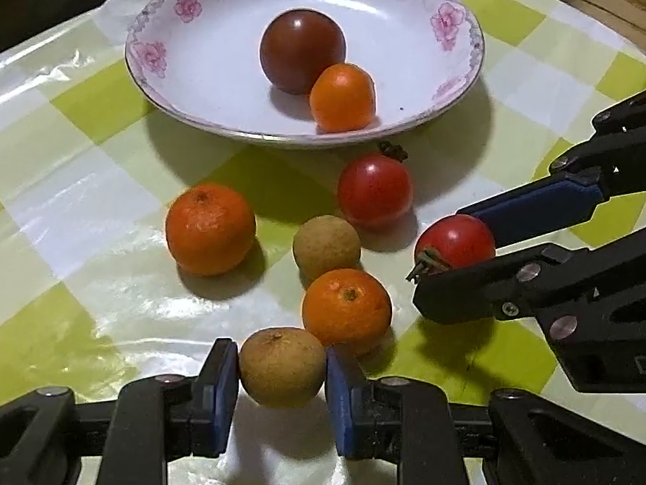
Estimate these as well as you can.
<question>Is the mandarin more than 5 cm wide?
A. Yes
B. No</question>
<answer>B.</answer>
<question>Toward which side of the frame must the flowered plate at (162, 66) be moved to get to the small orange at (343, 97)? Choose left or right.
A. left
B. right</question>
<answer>B.</answer>
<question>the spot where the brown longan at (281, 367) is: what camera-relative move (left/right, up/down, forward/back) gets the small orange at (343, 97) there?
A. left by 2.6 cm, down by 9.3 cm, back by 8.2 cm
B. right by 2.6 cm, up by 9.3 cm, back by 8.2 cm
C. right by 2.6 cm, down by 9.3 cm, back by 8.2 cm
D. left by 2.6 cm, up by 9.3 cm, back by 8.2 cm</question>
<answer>A.</answer>
